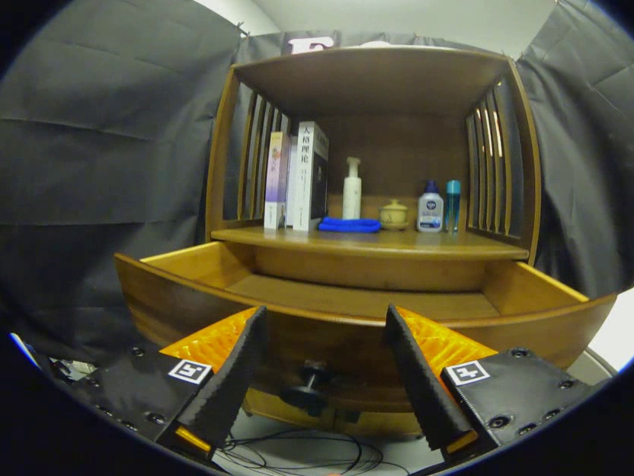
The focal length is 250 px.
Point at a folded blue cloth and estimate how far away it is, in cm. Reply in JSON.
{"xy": [349, 225], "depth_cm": 53.8}
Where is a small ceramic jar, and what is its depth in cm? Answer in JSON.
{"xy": [394, 215], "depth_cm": 58.0}
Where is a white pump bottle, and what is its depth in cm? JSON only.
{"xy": [352, 189], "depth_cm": 59.2}
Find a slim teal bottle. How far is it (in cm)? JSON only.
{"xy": [453, 206], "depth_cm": 55.6}
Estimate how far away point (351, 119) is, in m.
0.705
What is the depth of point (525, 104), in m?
0.275
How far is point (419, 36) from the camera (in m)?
1.162
